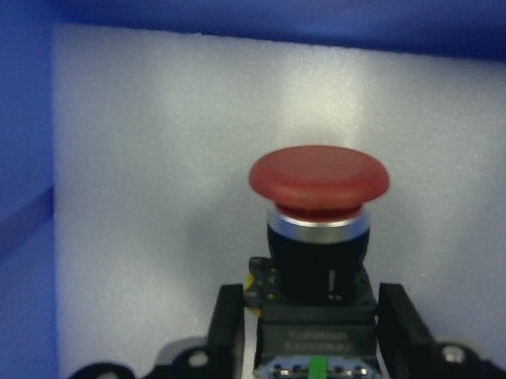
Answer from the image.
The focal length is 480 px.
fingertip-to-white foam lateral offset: 0.046 m left
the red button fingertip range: 0.059 m
